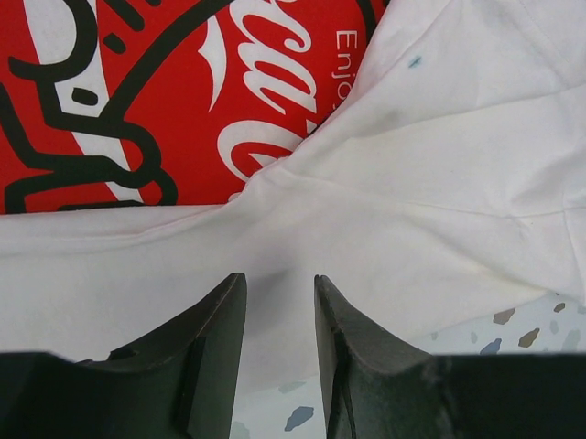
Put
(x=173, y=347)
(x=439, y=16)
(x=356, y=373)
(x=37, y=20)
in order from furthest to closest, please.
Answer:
(x=439, y=16), (x=37, y=20), (x=173, y=347), (x=356, y=373)

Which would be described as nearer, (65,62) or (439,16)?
(65,62)

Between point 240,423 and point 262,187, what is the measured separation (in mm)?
130

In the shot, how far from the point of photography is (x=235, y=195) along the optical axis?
0.560 ft

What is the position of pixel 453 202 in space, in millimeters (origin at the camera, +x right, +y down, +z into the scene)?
(83, -11, 190)

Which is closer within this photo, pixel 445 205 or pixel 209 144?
pixel 209 144

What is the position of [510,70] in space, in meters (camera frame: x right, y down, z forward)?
(0.112, -0.081, 0.187)

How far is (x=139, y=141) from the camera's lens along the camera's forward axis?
15.8cm

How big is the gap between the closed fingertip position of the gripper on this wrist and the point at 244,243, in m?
0.030

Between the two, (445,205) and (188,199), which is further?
(445,205)

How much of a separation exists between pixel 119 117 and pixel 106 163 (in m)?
0.021

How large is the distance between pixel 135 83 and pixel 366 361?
0.149 m

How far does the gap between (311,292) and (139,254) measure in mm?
86

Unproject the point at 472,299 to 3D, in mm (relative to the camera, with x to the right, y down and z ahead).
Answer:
(109, 48, 222)

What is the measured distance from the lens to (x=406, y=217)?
0.599 feet

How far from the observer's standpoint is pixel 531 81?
0.641ft

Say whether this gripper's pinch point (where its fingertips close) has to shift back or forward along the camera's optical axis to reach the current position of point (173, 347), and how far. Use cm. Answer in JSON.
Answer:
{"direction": "back", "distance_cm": 7.3}

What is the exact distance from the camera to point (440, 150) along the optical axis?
0.183 metres

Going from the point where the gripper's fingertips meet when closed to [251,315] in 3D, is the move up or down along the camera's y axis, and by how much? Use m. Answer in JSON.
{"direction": "down", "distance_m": 0.024}

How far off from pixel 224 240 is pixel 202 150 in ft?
0.141

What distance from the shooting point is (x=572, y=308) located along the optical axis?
251 mm

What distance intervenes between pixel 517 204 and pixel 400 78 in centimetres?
11.0

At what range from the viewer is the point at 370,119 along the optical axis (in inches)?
6.44

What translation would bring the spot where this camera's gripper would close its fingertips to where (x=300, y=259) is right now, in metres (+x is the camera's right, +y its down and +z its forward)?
(0.009, -0.006, 0.030)

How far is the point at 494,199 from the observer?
20.0 cm

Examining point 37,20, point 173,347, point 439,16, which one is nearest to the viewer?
point 173,347

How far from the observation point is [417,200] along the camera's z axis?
0.184 meters
